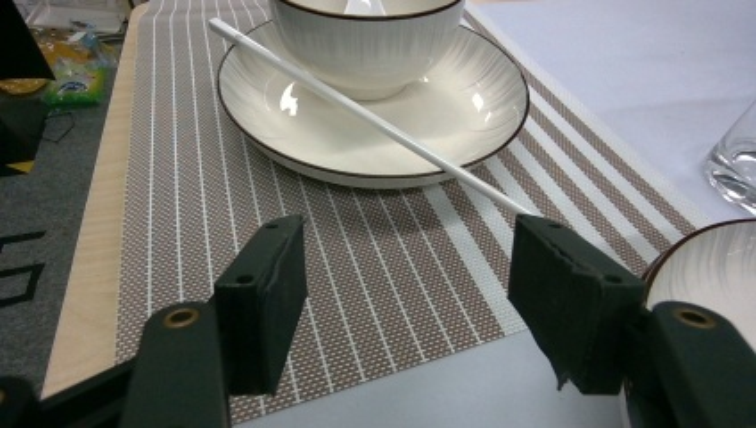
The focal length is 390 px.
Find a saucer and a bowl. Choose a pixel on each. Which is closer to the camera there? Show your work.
Saucer: at (464, 107), depth ≈ 25.4 cm
Bowl: at (366, 45), depth ≈ 19.2 cm
Compare the depths: 19.2 < 25.4
Closer: bowl
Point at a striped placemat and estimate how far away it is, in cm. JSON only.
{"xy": [357, 268], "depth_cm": 18.2}
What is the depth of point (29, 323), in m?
0.793
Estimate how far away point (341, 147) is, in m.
0.223
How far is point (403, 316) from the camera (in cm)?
16.8
